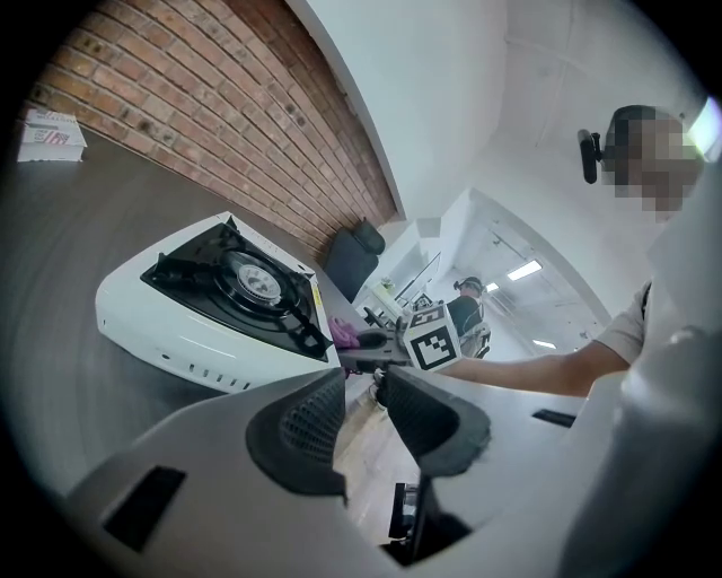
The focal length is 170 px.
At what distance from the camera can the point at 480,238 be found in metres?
3.335

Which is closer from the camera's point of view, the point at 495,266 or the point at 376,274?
the point at 376,274

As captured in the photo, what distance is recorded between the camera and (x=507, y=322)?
3.977 meters

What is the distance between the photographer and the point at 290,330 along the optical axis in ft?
0.648

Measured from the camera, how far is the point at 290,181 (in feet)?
2.280

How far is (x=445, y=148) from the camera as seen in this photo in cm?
100.3

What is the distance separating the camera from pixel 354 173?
90.0 centimetres

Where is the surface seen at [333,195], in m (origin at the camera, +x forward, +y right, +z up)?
(0.925, -0.177, 0.516)

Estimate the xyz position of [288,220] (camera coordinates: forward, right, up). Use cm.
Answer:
(84.1, -40.3, 34.0)

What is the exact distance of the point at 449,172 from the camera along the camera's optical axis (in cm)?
126.9

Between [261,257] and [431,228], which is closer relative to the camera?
[261,257]

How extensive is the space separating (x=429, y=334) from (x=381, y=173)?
1148 mm

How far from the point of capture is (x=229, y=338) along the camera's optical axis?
0.123m

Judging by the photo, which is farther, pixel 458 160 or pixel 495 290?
pixel 495 290

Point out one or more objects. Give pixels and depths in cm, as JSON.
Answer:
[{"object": "stove", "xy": [216, 298], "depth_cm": 14.0}]

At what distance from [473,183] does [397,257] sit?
3.445 ft

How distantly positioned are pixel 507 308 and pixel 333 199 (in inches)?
213.72

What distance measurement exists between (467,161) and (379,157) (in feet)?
3.867
